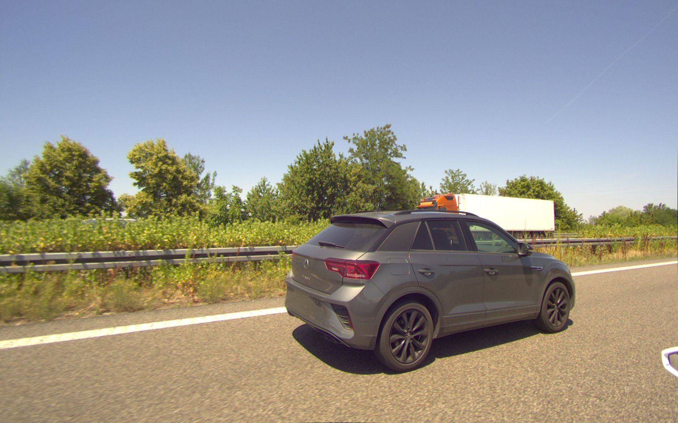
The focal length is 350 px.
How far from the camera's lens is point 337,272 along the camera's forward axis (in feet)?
9.89

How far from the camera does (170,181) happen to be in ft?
95.2

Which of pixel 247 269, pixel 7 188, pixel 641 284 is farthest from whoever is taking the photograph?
pixel 7 188

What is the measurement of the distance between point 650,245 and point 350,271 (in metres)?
20.9

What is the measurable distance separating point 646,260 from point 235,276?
15.7m

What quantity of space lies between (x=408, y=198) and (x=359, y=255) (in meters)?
42.5

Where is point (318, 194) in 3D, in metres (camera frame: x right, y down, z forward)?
(-2.51, -2.07, 37.25)

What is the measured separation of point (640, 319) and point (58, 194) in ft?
105

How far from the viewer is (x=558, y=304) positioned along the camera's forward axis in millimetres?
6002

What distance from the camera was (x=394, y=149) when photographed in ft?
130

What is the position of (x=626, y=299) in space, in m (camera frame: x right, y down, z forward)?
(5.33, 1.53, 6.49)

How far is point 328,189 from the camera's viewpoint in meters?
35.0

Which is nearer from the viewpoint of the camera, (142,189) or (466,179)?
(142,189)

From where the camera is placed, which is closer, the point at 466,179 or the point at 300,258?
the point at 300,258

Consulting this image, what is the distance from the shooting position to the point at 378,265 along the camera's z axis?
3305 mm

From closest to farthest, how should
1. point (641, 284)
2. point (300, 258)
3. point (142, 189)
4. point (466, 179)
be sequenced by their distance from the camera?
1. point (300, 258)
2. point (641, 284)
3. point (142, 189)
4. point (466, 179)

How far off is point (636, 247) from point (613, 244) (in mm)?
2108

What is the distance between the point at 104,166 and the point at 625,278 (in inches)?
1293

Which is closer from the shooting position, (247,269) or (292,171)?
(247,269)

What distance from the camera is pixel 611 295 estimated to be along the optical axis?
681 centimetres

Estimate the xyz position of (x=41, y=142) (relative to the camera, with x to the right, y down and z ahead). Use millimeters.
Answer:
(-21678, -4981, 25126)

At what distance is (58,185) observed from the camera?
2530 centimetres

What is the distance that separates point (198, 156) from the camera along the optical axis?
39072 millimetres
